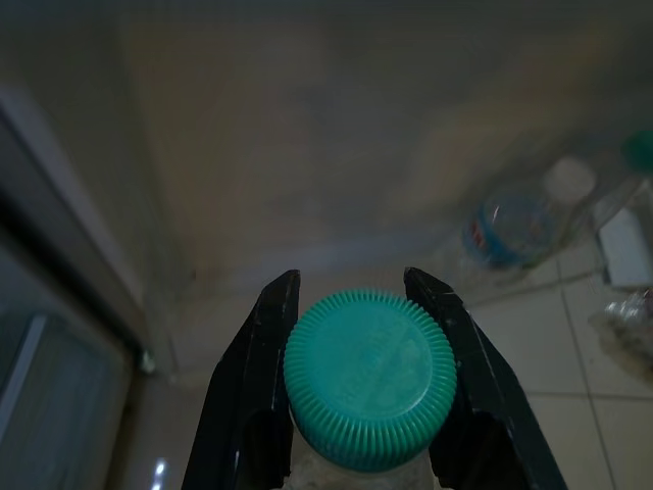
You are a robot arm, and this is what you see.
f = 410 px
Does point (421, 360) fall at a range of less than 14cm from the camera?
Yep
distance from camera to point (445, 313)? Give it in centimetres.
8.4cm
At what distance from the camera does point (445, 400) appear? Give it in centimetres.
6.7cm
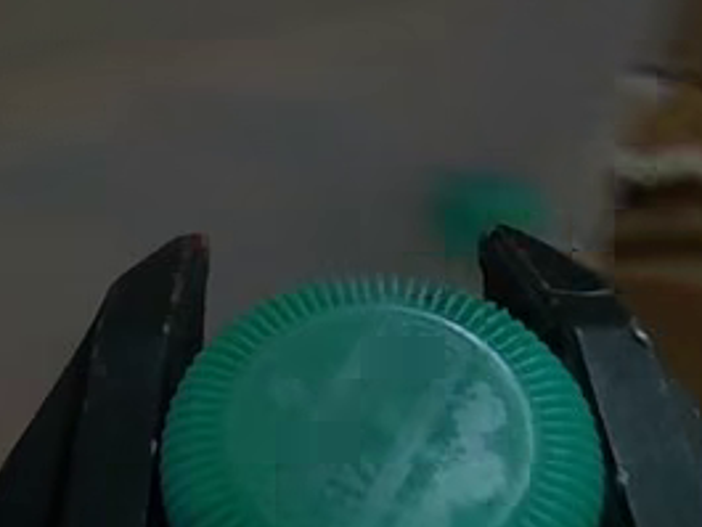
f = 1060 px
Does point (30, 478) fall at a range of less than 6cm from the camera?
Nope
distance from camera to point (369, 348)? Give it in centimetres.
7.5cm
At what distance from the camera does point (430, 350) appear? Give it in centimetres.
7.5cm
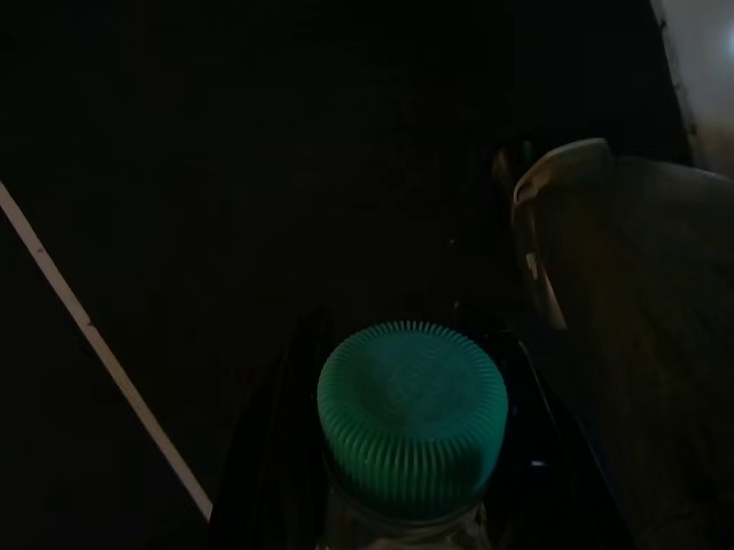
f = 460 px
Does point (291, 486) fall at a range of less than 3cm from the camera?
Nope
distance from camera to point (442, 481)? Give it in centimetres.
6.3cm
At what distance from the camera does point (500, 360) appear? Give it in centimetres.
8.0cm
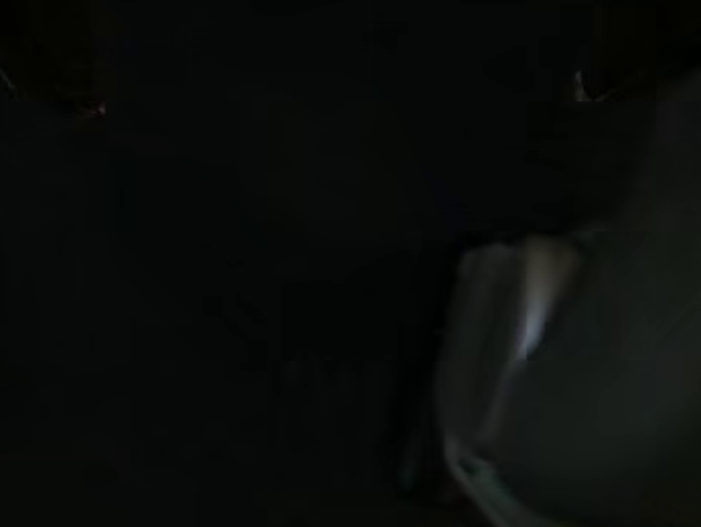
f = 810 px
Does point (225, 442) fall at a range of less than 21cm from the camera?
Nope
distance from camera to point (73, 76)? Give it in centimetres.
9.5cm
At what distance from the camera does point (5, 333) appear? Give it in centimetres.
52.2cm
